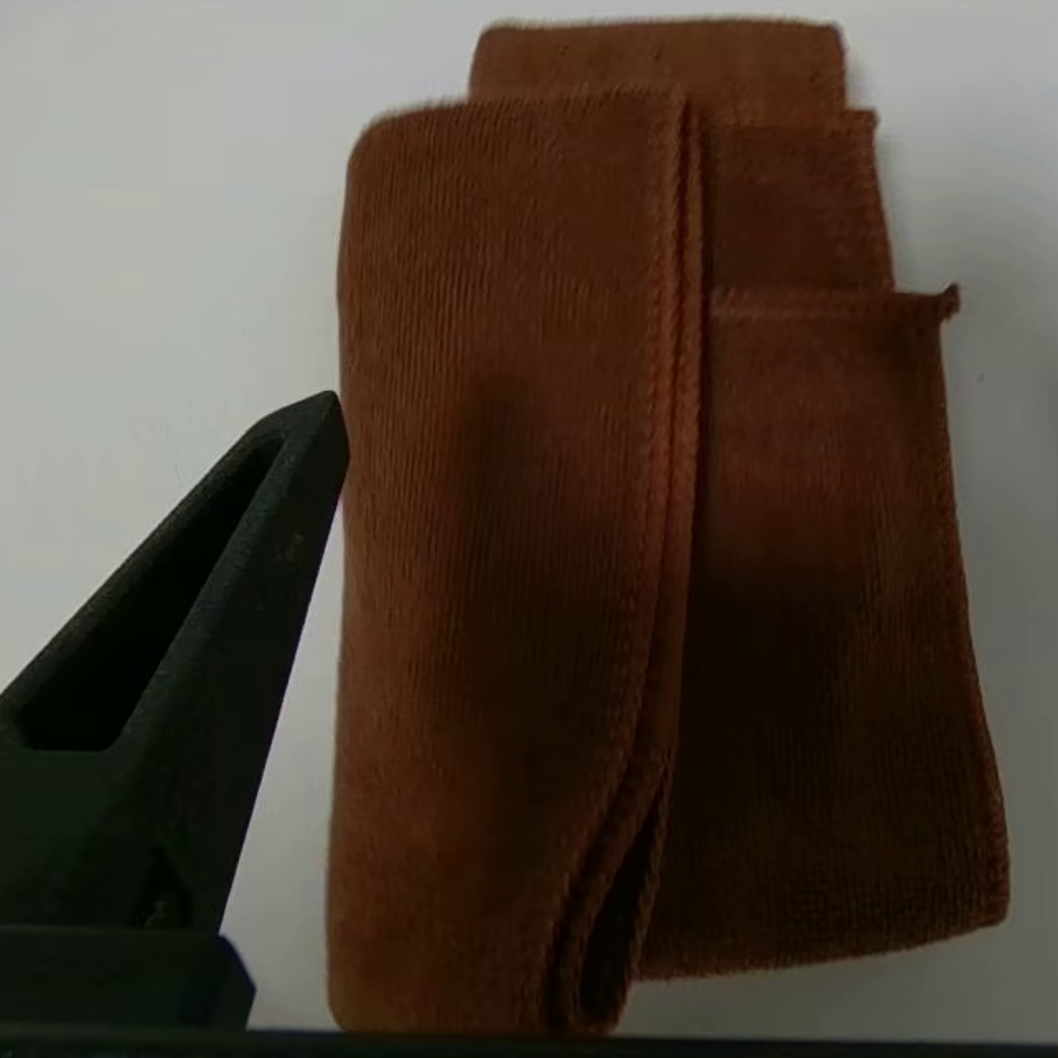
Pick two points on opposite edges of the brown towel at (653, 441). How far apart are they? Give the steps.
Actual size ~ 17.4 cm
Edges: (642, 25), (669, 975)
Size in the image = sqrt((669 - 642)**2 + (975 - 25)**2) = 950 px
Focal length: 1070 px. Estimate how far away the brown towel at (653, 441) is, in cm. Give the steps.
Depth = focal length * actual size / size in the image = 1070 * 17.4 / 950 = 19.6 cm
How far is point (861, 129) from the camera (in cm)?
19.6
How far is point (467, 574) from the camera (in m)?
0.17
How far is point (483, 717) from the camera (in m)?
0.16
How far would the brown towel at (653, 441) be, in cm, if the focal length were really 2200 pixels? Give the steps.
Depth = focal length * actual size / size in the image = 2200 * 17.4 / 950 = 40.3 cm
